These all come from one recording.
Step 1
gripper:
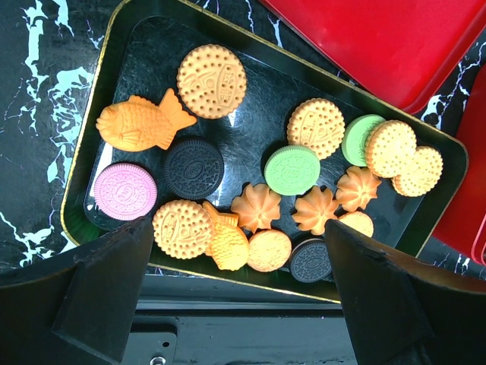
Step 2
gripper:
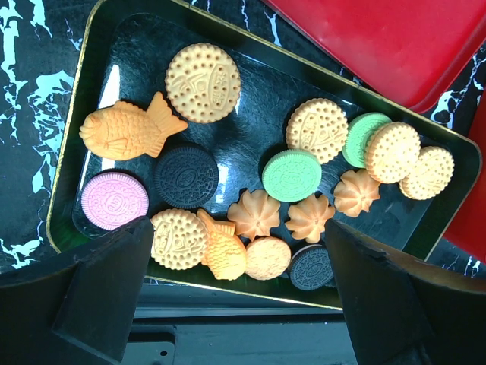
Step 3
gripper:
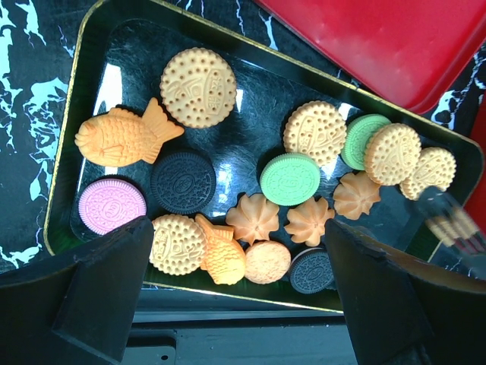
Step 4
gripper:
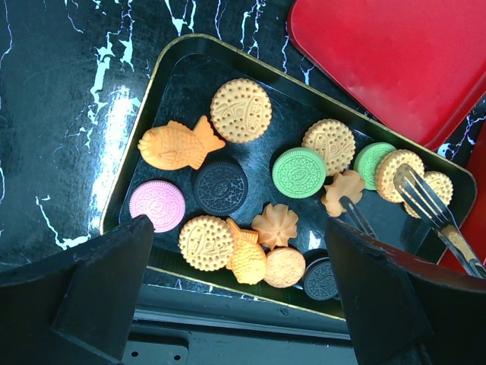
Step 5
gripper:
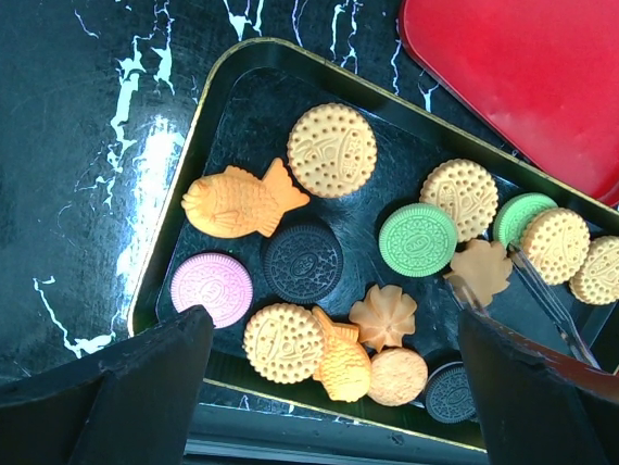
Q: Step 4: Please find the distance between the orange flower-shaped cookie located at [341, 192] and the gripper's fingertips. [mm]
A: 140 millimeters
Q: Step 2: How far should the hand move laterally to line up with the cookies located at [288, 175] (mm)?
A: 34 millimeters right
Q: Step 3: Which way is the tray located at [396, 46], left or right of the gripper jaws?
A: Right
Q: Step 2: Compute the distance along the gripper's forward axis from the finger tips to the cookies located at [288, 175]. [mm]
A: 63 millimeters
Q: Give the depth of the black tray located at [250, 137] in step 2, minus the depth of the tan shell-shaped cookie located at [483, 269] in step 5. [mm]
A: -40 millimeters
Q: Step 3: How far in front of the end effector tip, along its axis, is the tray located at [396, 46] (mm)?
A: 133 millimeters
